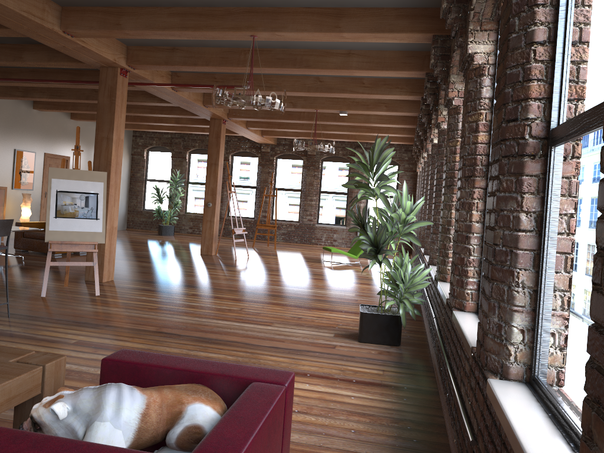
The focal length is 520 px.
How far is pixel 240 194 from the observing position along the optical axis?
16865 millimetres

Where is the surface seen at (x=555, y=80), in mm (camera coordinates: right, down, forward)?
(1019, -490, 2102)

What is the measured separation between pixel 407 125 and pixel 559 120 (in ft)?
29.8

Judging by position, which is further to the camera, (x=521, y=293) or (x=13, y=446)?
(x=521, y=293)

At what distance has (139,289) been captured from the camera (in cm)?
713

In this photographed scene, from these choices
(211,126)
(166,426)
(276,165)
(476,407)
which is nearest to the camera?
(166,426)

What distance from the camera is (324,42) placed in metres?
6.61

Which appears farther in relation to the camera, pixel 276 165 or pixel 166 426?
pixel 276 165

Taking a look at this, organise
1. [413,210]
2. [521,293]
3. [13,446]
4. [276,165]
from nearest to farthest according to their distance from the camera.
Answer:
[13,446] → [521,293] → [413,210] → [276,165]

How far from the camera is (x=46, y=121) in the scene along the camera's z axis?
519 inches

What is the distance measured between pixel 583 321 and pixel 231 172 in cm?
1568

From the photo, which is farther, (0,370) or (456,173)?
(456,173)

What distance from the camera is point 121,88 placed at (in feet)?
24.8

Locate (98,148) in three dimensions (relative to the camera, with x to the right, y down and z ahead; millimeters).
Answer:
(-2919, -774, 7484)

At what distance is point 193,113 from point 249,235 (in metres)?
5.69

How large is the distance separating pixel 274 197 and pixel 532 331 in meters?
14.6

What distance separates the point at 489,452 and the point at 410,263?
3.57 metres

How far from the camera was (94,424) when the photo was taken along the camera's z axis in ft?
6.01

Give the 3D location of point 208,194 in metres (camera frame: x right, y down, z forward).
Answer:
(-2.11, -0.17, 11.80)

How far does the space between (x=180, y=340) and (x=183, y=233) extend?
41.1 ft

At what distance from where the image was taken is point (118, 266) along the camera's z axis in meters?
9.07

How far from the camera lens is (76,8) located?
19.5 ft

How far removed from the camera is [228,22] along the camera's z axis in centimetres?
560
